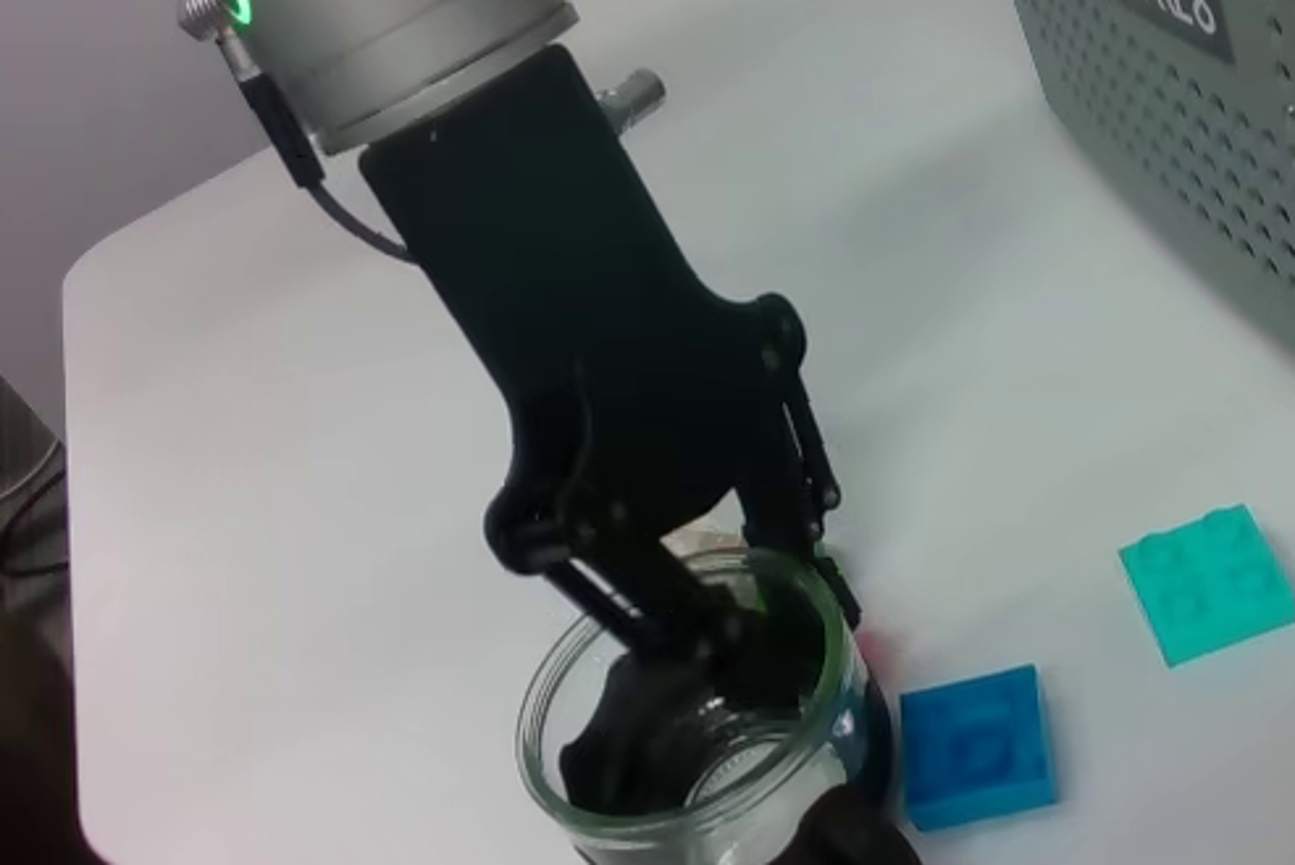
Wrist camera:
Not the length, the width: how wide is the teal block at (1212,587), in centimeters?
~3.1cm
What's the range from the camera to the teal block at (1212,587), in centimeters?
~36.1cm
